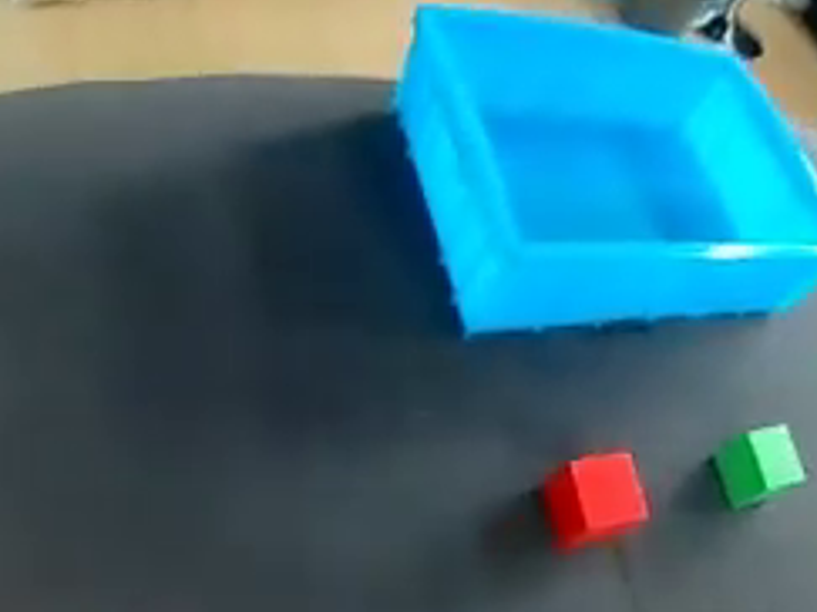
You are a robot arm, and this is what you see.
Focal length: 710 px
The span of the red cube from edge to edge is 4.5 centimetres.
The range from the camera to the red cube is 27.9 centimetres.
